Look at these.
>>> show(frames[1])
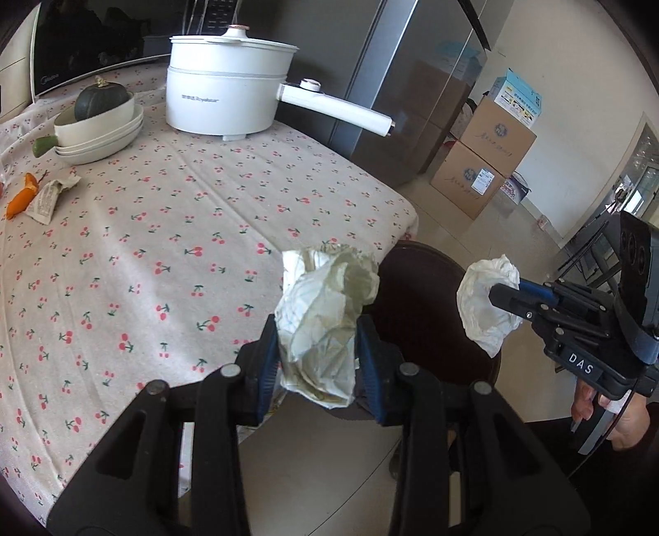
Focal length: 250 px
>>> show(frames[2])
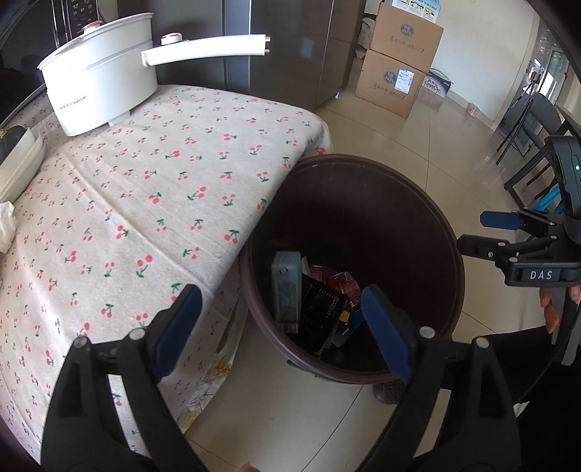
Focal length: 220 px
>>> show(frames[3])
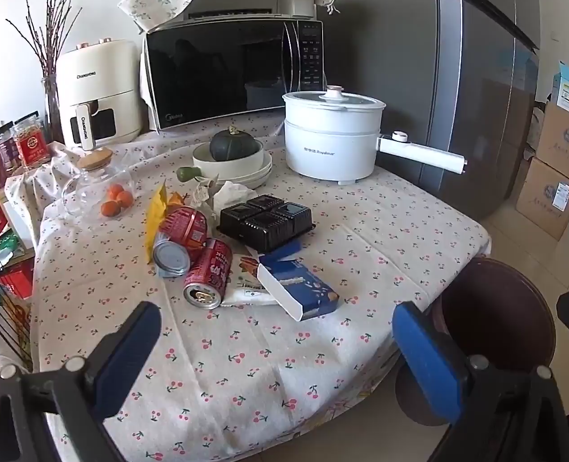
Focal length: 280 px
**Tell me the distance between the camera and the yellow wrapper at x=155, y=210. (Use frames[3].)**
34.8 centimeters

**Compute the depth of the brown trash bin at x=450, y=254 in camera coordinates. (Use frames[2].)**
21.4 centimeters

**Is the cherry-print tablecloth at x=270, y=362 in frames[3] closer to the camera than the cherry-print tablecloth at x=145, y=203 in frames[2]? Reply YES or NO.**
NO

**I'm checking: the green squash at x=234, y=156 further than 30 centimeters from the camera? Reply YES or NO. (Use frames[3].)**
YES

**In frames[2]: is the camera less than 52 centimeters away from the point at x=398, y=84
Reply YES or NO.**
NO

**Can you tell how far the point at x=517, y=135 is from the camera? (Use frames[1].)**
82.3 centimeters

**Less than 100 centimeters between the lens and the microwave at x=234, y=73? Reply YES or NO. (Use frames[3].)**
YES

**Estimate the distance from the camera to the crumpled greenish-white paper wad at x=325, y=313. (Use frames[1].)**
10.1 centimeters

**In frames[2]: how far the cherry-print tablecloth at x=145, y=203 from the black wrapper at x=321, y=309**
30.6 centimeters

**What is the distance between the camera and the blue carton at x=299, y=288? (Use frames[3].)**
30.2 centimeters

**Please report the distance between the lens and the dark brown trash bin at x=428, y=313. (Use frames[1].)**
43.0 centimeters

